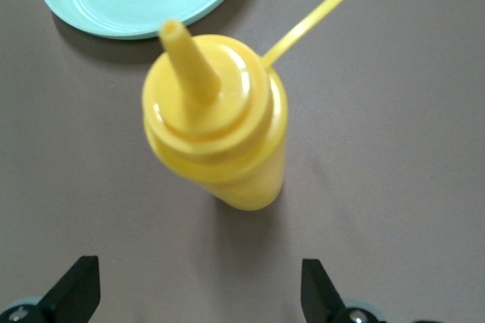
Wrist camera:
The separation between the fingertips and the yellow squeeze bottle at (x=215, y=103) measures 9.9 cm.
